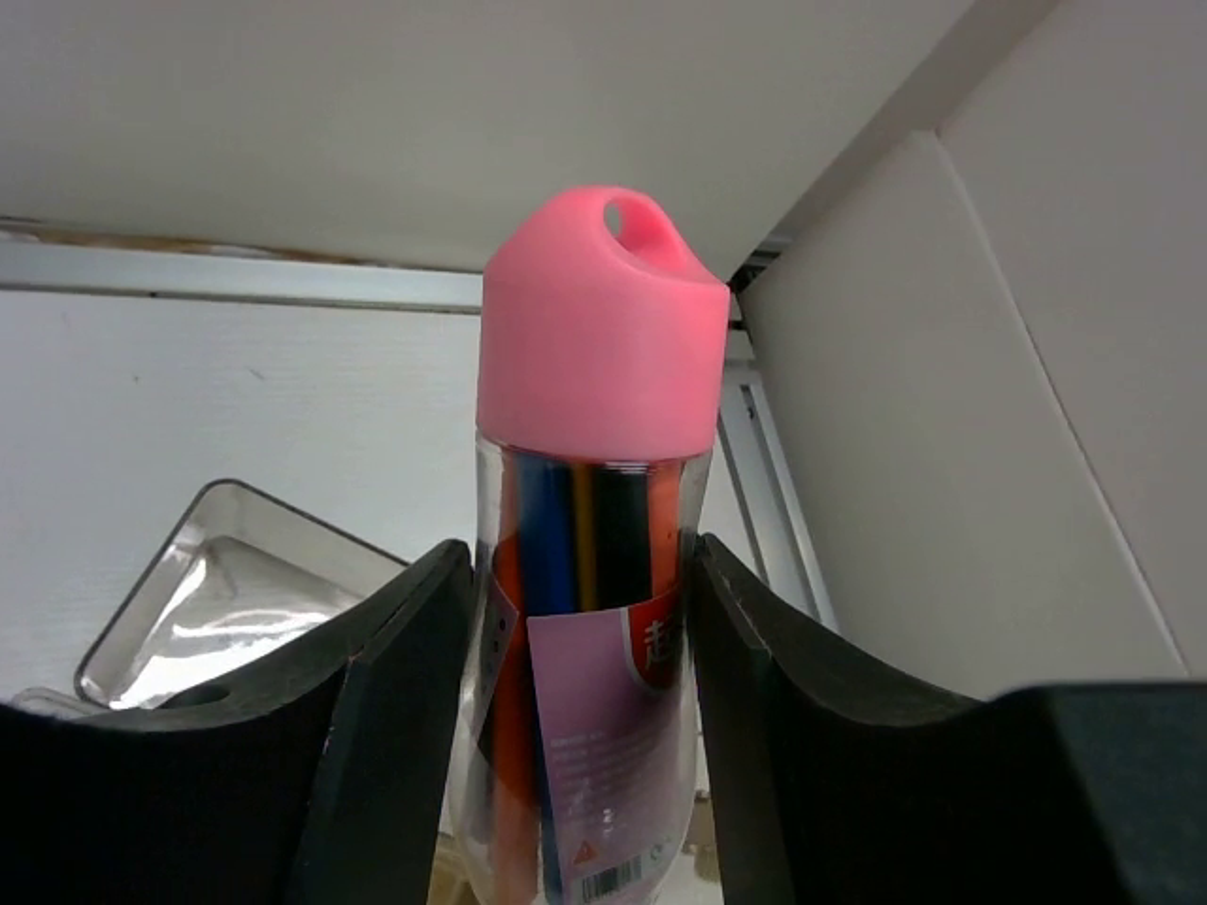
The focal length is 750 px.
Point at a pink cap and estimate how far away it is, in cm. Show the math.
Position in the image: (606, 325)
Edges: (591, 458), (616, 187)
Size in pixels = sqrt((616 - 591)^2 + (458 - 187)^2) = 272 px
Physical size ≈ 4.3 cm
Distance = focal length * physical size / size in pixels = 750 * 4.3 / 272 = 11.9 cm
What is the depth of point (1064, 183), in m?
0.34
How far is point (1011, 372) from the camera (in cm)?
36.3
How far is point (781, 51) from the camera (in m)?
0.35
